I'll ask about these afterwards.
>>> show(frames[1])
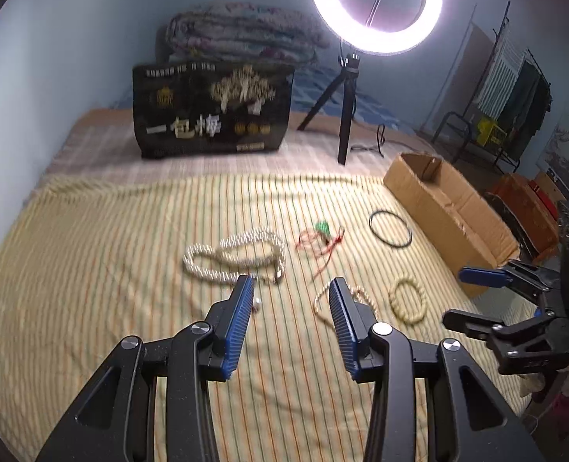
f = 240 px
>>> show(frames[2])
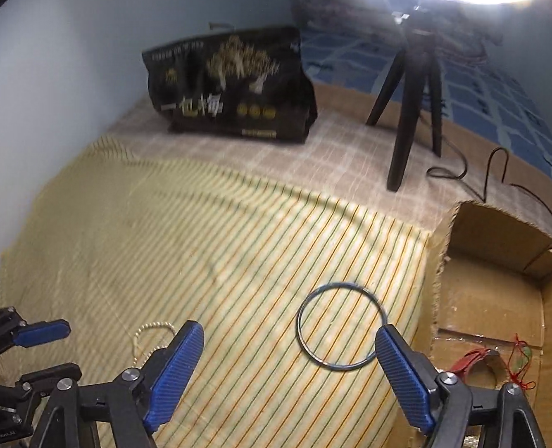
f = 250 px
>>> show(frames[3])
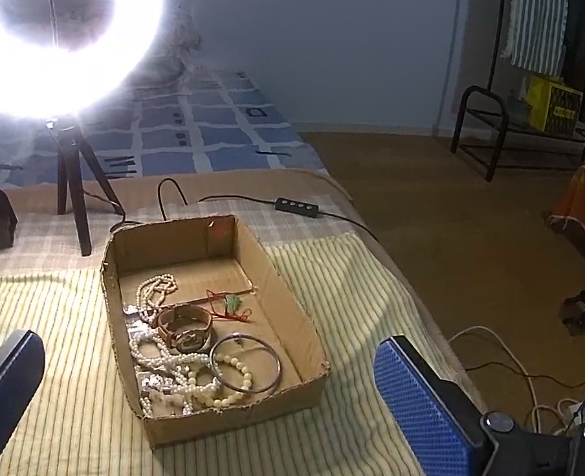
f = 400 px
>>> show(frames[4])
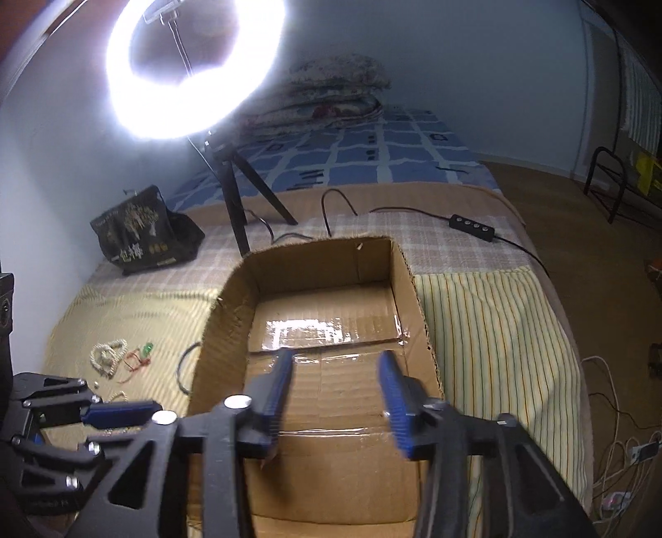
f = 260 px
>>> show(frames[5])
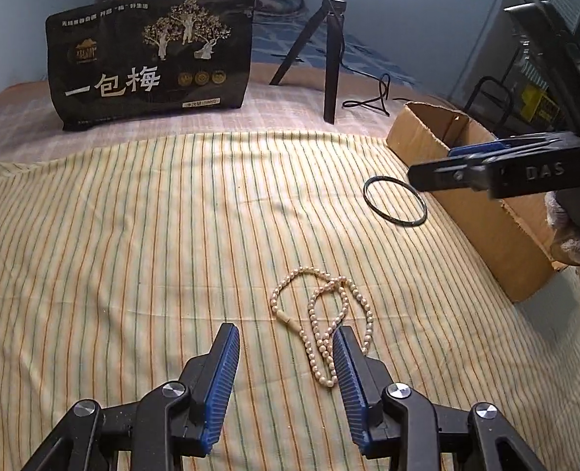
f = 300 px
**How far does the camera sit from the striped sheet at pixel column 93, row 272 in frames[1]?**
approximately 182 mm

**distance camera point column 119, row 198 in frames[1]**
approximately 246 mm

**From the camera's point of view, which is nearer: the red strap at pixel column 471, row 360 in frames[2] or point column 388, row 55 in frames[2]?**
the red strap at pixel column 471, row 360 in frames[2]

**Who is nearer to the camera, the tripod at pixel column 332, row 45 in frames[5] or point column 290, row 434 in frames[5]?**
point column 290, row 434 in frames[5]

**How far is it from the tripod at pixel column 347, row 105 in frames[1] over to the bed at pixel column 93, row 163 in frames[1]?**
approximately 440 mm

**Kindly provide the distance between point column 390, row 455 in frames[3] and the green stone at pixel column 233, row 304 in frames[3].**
approximately 241 mm

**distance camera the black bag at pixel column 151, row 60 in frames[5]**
approximately 268 mm

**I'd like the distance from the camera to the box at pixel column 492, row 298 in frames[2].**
approximately 159 mm

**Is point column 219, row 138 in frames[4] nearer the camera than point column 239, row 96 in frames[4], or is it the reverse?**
point column 239, row 96 in frames[4]

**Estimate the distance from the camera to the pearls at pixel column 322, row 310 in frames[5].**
approximately 194 mm

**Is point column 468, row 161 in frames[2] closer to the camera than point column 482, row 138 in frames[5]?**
yes

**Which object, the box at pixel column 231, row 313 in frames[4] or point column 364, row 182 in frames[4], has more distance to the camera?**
point column 364, row 182 in frames[4]

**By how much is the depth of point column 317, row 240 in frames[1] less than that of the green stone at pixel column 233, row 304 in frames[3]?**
169 mm

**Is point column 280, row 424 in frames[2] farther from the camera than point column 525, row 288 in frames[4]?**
no

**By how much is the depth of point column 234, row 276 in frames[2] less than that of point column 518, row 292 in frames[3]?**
879 mm

